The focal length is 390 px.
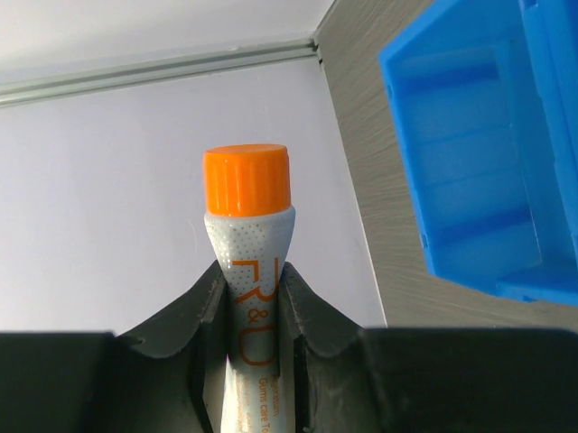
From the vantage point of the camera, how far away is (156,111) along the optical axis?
717 millimetres

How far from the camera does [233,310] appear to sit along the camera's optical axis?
0.393ft

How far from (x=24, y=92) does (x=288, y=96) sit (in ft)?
1.578

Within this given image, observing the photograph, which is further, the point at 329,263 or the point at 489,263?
the point at 329,263

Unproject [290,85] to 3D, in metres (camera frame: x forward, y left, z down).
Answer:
(0.785, -0.001, -0.262)

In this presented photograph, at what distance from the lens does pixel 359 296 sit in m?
0.795

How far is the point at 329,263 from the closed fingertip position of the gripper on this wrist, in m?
0.647

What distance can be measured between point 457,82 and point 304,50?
48.4 centimetres

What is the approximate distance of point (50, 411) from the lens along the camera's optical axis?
2.8 cm

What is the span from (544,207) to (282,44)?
567 millimetres

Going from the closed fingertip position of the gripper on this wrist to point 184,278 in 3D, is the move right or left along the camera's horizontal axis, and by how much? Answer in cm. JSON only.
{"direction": "left", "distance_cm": 18.1}

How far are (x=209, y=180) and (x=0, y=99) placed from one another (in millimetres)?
738

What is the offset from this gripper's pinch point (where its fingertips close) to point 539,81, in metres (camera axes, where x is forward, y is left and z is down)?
(0.070, -0.148, -0.092)

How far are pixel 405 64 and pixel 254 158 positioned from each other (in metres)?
0.287

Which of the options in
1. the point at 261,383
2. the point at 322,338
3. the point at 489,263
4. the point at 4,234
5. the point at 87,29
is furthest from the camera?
the point at 4,234

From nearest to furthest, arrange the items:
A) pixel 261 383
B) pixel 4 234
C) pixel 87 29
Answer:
1. pixel 261 383
2. pixel 87 29
3. pixel 4 234

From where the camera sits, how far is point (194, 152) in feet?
2.397

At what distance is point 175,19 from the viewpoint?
59.2cm

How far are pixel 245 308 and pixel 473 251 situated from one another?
11.70 inches

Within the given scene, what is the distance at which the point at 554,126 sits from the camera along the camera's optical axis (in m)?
0.216

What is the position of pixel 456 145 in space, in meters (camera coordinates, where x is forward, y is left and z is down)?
(0.358, -0.148, -0.063)

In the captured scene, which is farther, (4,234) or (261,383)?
(4,234)

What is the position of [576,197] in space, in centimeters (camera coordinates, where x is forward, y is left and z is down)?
(21.4, -15.0, -1.0)

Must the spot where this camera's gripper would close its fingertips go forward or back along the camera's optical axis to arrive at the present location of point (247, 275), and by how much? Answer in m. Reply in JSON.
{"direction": "back", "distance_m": 0.032}

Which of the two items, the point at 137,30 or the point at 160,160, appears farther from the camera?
the point at 160,160

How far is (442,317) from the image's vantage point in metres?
0.551

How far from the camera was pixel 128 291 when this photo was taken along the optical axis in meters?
0.687
